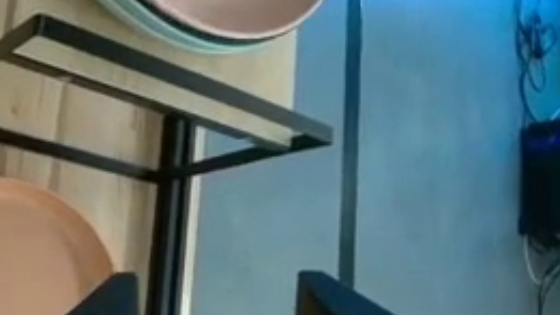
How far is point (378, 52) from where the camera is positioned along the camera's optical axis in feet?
7.83

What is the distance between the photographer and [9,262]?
17.73 inches

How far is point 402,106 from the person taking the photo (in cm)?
244.2

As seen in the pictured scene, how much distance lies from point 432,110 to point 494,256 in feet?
2.00

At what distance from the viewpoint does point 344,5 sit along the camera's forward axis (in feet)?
7.50

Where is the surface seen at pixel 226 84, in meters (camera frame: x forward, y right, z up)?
(0.371, -0.030, 0.038)

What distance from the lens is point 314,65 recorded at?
2.12 metres

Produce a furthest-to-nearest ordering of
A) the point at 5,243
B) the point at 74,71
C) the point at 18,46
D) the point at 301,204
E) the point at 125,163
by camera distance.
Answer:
the point at 301,204 > the point at 125,163 > the point at 5,243 > the point at 74,71 > the point at 18,46

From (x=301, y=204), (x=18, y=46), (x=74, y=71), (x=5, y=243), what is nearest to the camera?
(x=18, y=46)

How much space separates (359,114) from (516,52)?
118.2 cm

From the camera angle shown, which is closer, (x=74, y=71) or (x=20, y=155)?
(x=74, y=71)

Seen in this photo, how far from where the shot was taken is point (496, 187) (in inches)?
111.06

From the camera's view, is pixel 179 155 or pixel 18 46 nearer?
pixel 18 46

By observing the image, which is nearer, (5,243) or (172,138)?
(5,243)

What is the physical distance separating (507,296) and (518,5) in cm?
127.3

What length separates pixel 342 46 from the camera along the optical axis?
2242mm

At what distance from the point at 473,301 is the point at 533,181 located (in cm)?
66.9

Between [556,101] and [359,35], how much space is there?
1433mm

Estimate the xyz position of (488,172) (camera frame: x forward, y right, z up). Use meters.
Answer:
(2.797, 0.769, -0.061)

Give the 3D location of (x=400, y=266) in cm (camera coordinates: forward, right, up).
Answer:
(228.3, 36.8, -34.8)

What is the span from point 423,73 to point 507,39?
0.71 meters

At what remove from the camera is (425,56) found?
259.6 centimetres

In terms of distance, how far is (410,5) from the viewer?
2.58 metres
